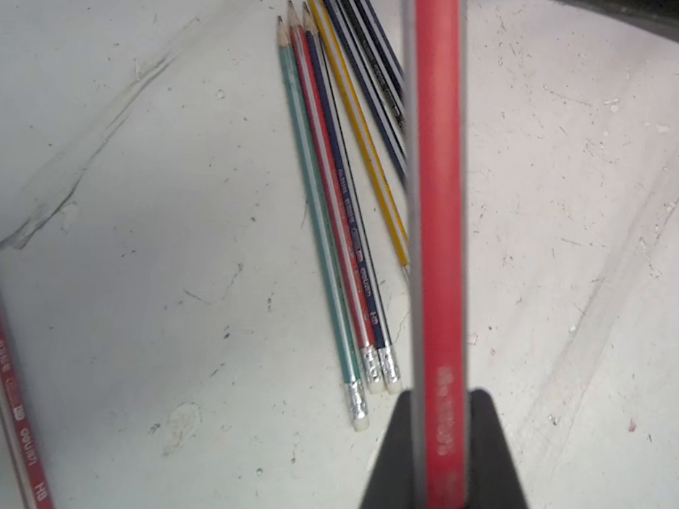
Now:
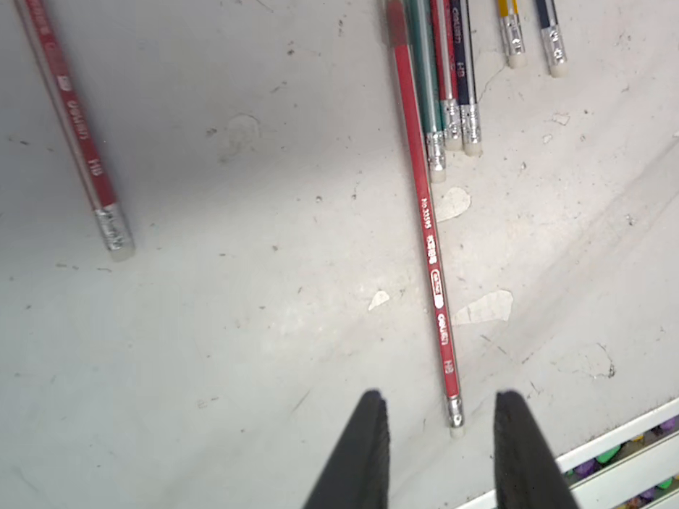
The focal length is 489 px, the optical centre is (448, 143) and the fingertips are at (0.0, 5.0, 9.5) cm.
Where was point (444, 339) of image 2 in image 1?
out of view
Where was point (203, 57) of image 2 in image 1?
[149, 358]
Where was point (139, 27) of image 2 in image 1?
[92, 345]
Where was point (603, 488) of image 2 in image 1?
out of view
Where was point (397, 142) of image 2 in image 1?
[327, 396]
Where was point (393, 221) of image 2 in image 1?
[332, 478]
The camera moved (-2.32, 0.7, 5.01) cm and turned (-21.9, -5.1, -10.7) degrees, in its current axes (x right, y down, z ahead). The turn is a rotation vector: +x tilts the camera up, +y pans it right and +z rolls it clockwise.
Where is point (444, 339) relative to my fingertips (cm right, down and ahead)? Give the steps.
Same point in image 1: out of view, so can't triangulate
Estimated depth ~ 20.5 cm
Right of the camera ~ -0.2 cm
Down from the camera ~ 7.7 cm
From the fingertips = (right, down, depth) - fingertips = (-0.2, 7.7, 20.5) - (0.0, 5.0, 9.5) = (-0.2, 2.7, 11.0) cm
Between the fingers? no
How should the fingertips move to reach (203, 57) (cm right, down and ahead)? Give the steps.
Same point in image 1: (149, 358)
Lens distortion: small, but non-square pixels can throw off triangulation
Estimated depth ~ 17.4 cm
Right of the camera ~ -8.7 cm
Down from the camera ~ -2.8 cm
From the fingertips = (right, down, depth) - fingertips = (-8.7, -2.8, 17.4) - (0.0, 5.0, 9.5) = (-8.7, -7.8, 7.9) cm
Between the fingers? no
